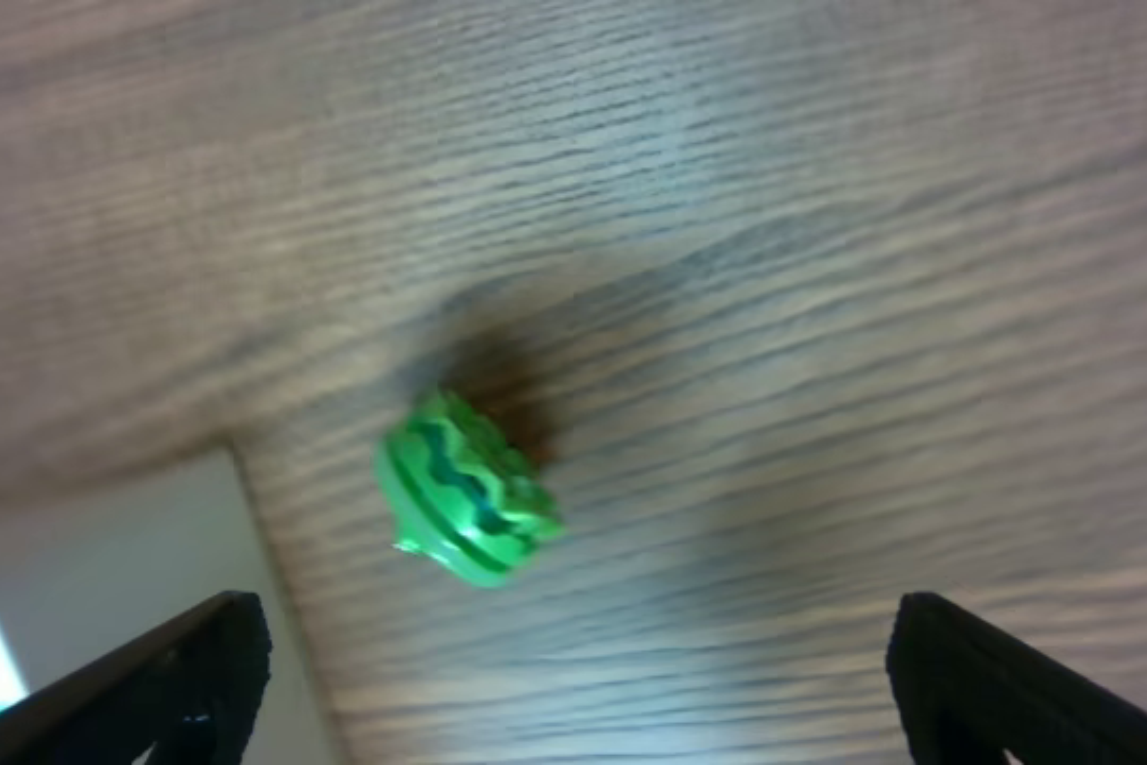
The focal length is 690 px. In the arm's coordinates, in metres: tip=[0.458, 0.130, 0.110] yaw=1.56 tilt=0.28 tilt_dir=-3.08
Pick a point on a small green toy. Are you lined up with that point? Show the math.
Small green toy: at (472, 502)
Going straight down, the gripper lands at: (577, 440)
Error right in the image: about -0.024 m
Error up in the image: about -0.004 m
Image right, in the arm's axes = (cos(yaw), sin(yaw)) = (cos(1.56), sin(1.56)) = (0.011, 1.000)
Image up, in the arm's axes = (-sin(yaw), cos(yaw)) = (-1.000, 0.011)
Move = error right * image right + error up * image up = -0.024 * (0.011, 1.000) + (-0.004) * (-1.000, 0.011) = (0.004, -0.024) m
New position = tip + move = (0.458, 0.130) + (0.004, -0.024) = (0.462, 0.106) m
Distance to move = sqrt(0.004^2 + (-0.024)^2) = 0.024 m
Lined up (within 0.02 m)? 0.024 >= 0.02, so no
